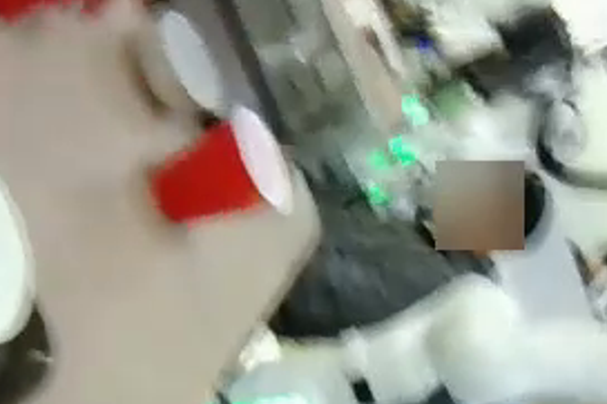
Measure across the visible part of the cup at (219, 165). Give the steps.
True size: about 8.1 cm
Opposite edges: (215, 126), (224, 212)
Size in pixels = sqrt((224 - 215)^2 + (212 - 126)^2) = 86 px
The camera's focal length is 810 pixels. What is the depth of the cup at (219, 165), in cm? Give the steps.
Distance = focal length * true size / size in pixels = 810 * 8.1 / 86 = 76.3 cm
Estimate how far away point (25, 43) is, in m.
0.661
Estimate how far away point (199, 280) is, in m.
0.807
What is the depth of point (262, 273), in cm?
98.7
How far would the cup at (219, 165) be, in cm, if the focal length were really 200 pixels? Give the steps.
Distance = focal length * true size / size in pixels = 200 * 8.1 / 86 = 18.8 cm
